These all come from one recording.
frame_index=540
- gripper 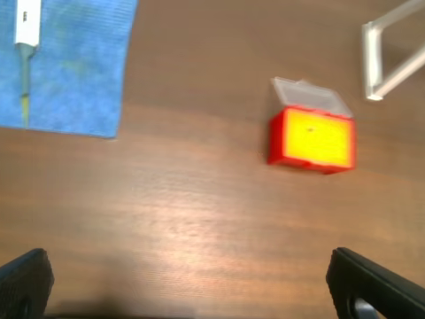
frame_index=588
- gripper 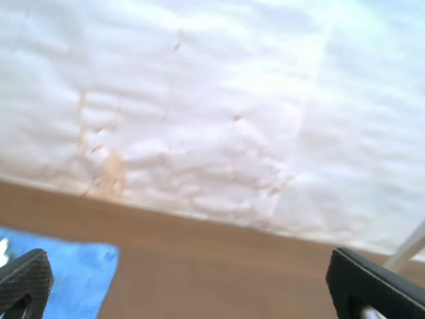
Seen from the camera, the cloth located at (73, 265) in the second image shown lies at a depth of 16.9 inches.
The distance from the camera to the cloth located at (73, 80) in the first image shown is 17.0 inches.
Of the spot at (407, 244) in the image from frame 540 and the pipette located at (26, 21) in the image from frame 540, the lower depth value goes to the pipette located at (26, 21) in the image from frame 540.
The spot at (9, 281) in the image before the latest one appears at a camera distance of 2.9 inches.
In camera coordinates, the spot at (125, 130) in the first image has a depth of 17.4 inches.
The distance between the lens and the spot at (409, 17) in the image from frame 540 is 26.8 inches.
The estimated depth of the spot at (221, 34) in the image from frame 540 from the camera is 20.9 inches.
